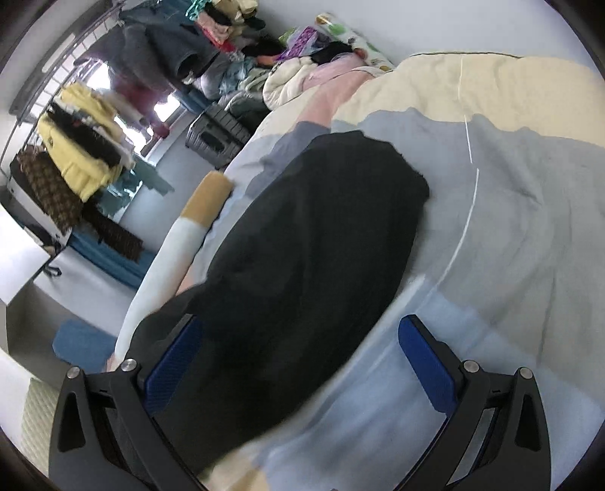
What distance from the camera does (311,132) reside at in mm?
334

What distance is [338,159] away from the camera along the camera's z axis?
0.521ft

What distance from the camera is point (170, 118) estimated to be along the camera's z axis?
1555 mm

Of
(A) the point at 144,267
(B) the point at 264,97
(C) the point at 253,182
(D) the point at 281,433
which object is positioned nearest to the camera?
(D) the point at 281,433

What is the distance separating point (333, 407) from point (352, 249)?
0.098 m

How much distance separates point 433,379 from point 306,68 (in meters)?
1.450

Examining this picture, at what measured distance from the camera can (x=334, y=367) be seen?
0.406 ft

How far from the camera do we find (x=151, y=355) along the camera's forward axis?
0.230ft

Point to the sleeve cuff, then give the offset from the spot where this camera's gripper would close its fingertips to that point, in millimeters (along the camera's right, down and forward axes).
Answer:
[378, 177], offset (51, -85, 16)

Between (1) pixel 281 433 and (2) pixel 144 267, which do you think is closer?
(1) pixel 281 433

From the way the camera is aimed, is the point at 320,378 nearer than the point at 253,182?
Yes

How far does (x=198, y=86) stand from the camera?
1.408 m

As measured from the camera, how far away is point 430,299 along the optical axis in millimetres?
119

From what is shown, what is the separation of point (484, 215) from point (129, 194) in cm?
196.1

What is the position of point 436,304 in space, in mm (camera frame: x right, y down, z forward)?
(78, 31, 115)

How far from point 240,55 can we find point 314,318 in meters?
1.667

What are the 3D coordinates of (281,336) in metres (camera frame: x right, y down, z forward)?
(-0.010, 0.049, 0.125)

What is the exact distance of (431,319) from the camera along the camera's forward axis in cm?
11.2
